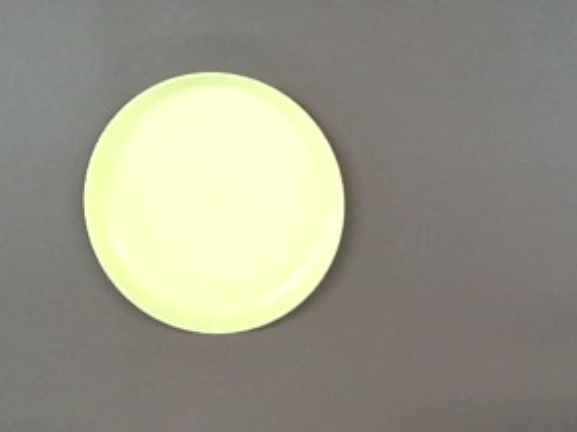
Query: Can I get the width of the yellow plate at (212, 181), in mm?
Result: 184 mm.
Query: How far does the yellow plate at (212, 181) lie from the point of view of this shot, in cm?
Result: 56.2 cm.
